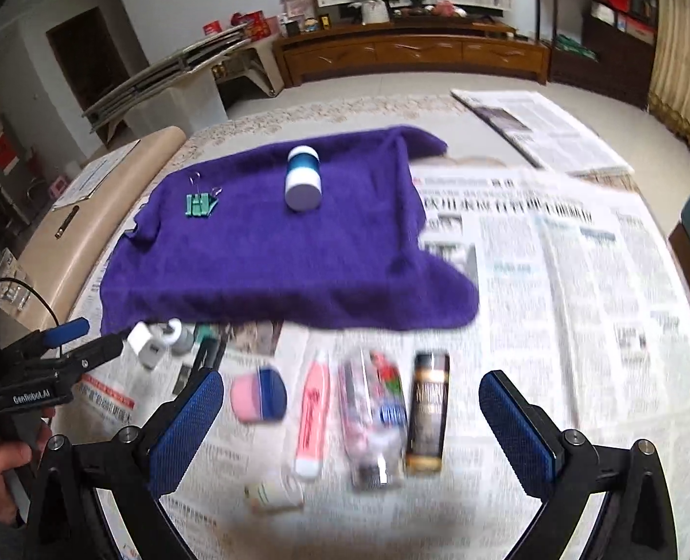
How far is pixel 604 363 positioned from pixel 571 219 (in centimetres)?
14.8

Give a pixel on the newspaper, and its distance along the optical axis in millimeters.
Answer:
(566, 293), 194 millimeters

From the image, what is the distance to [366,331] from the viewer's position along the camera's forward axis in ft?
0.707

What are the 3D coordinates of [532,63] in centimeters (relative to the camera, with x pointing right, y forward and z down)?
(121.3, 129.4, -143.3)

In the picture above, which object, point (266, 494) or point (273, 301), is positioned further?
point (273, 301)

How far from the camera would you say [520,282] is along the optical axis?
0.210 m

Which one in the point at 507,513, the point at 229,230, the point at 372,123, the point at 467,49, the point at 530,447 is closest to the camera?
the point at 530,447

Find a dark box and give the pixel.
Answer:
[292,28]

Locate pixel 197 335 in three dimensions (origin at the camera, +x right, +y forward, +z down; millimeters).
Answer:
(-131, 241, 49)

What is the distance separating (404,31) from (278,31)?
0.945m

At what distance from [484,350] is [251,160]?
1.086 ft

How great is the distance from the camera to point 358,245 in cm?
25.6

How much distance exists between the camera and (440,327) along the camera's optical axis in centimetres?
20.3

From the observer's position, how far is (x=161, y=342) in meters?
0.233

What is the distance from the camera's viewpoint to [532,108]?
1.226ft

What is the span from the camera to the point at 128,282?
0.279m

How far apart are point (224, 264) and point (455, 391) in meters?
0.231

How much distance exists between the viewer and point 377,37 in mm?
1441

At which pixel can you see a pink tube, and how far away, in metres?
[313, 421], 0.174 metres

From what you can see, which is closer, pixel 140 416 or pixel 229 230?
pixel 140 416
